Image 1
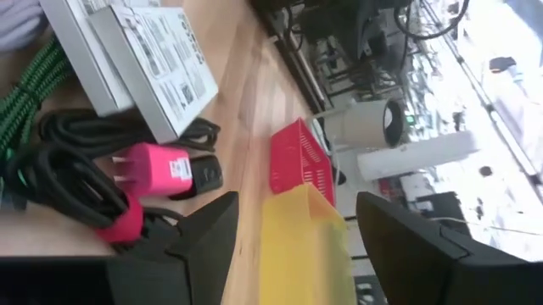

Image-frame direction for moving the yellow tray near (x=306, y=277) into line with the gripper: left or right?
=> Left
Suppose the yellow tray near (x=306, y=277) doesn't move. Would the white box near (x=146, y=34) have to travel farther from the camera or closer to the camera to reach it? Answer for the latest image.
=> Farther
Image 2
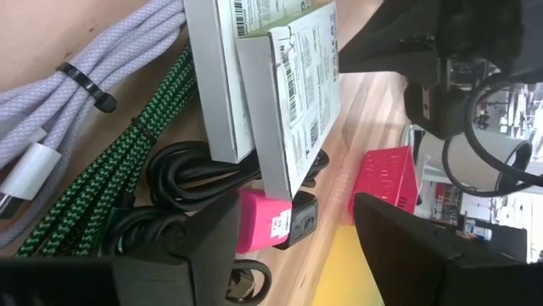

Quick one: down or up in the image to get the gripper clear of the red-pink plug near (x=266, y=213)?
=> Up
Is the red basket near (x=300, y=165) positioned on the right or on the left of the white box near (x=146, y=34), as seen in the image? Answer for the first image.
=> Right
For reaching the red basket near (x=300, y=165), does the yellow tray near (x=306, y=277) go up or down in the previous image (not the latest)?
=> Up
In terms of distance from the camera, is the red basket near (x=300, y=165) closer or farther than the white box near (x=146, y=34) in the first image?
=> Farther
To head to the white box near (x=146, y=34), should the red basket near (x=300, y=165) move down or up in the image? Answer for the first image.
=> Up
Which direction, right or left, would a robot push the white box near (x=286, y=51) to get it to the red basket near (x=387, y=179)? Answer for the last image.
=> Right
